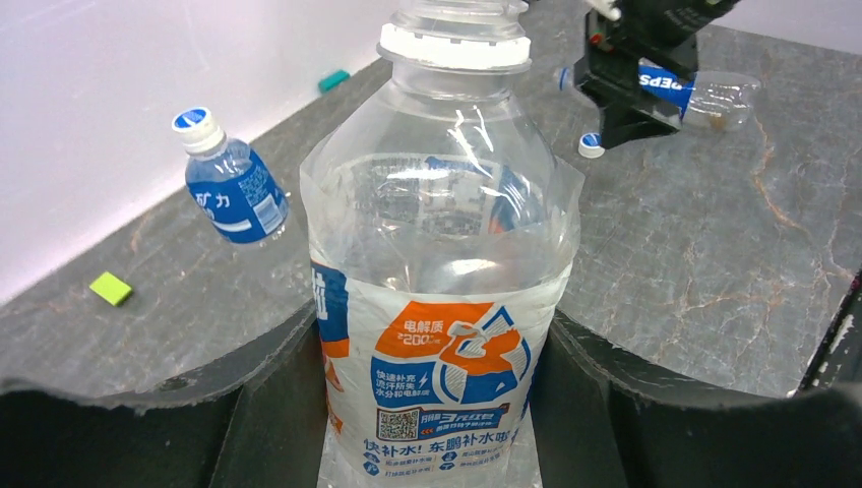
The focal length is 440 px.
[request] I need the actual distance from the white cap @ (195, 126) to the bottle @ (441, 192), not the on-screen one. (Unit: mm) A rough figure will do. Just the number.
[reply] 308
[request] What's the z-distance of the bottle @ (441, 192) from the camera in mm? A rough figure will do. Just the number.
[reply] 84
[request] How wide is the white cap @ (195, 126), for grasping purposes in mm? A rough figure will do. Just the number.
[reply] 28
